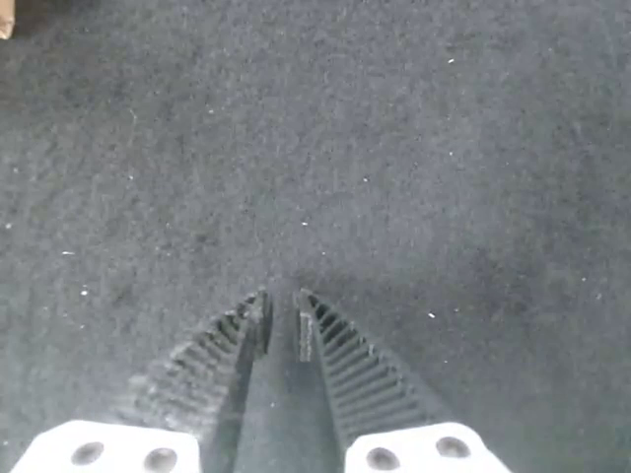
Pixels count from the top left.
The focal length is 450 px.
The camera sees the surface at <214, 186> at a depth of 5.3 in.
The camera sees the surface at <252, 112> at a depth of 5.4 in.
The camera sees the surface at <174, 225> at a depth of 5.3 in.
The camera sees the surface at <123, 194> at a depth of 5.3 in.
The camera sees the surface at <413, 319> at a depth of 5.2 in.
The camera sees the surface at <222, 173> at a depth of 5.3 in.
